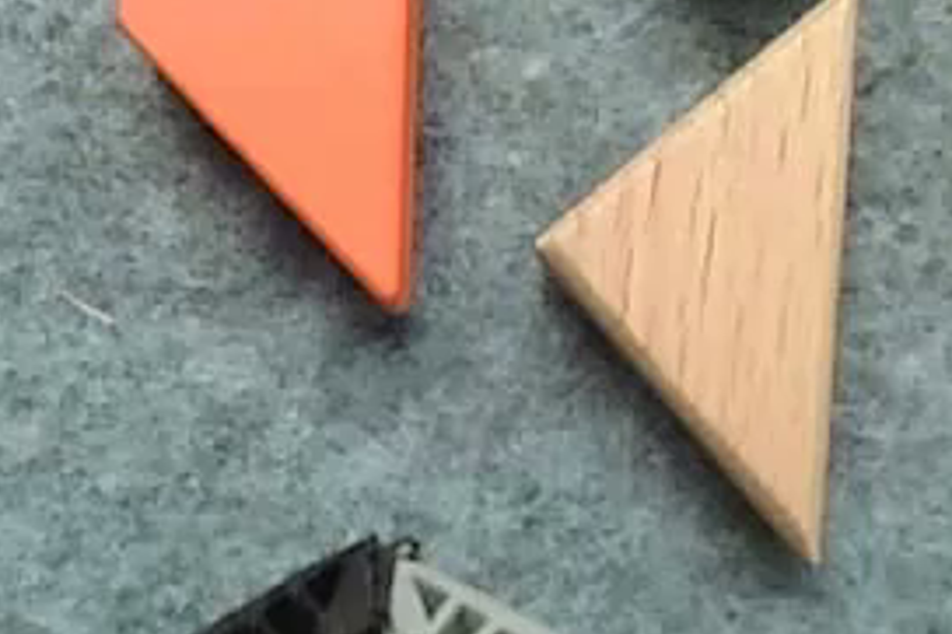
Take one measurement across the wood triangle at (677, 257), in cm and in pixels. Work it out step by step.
Actual size: about 2.4 cm
Edge pixels: (540, 249), (840, 268)
Apparent size = sqrt((840 - 540)^2 + (268 - 249)^2) = 301 px
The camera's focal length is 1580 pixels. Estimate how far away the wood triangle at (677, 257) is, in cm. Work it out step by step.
Depth = focal length * actual size / apparent size = 1580 * 2.4 / 301 = 12.6 cm
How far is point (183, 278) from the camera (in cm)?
14.2
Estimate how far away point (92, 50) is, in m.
0.14
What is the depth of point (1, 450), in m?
0.14
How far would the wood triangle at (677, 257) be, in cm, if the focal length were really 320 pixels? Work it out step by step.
Depth = focal length * actual size / apparent size = 320 * 2.4 / 301 = 2.6 cm
